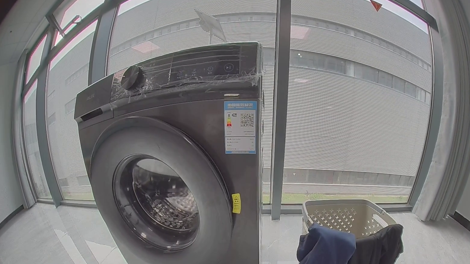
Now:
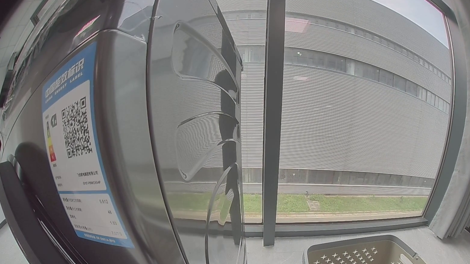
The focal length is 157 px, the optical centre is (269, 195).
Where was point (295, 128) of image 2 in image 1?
[298, 129]
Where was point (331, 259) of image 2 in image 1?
[322, 214]
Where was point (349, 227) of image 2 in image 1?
hidden
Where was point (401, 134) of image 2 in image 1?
[382, 132]
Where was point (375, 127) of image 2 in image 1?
[358, 127]
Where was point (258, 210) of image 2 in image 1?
[266, 192]
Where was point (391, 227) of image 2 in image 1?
hidden
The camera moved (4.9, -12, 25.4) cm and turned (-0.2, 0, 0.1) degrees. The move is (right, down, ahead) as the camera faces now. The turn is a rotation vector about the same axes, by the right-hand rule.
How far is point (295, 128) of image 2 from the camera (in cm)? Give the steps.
Same point in image 1: (298, 129)
Lens distortion: small
Without the rotation = (298, 129) rotated by (0.2, 0, -0.1) degrees = (298, 128)
Shift in x = 298 - 295 = 3 px, too small to triangulate
Depth ≈ 78.3 cm
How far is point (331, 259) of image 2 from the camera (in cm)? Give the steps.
Same point in image 1: (322, 214)
Lens distortion: too large to triangulate
Depth ≈ 46.9 cm
